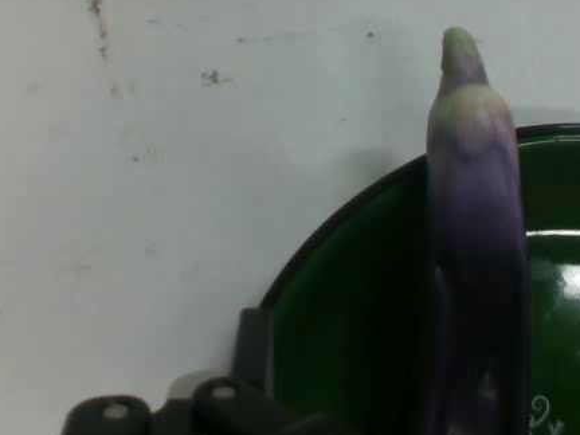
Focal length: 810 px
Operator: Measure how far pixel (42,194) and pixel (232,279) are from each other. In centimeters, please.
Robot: As the crow flies, pixel (42,194) to pixel (232,279) is 7.6 centimetres.
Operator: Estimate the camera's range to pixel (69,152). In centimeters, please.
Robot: Seen from the camera, pixel (69,152) lies at a depth of 29.9 centimetres.
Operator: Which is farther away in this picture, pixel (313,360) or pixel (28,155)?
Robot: Of the pair pixel (313,360) and pixel (28,155), the one farther out is pixel (28,155).
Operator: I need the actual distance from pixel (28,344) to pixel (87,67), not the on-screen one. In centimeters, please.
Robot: Pixel (28,344) and pixel (87,67) sit about 10.4 centimetres from each other.
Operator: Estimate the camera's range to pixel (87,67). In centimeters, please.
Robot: The estimated depth of pixel (87,67) from the camera is 30.8 centimetres.
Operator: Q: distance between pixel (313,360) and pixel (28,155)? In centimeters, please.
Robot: Straight-line distance, pixel (313,360) to pixel (28,155): 13.0 centimetres.
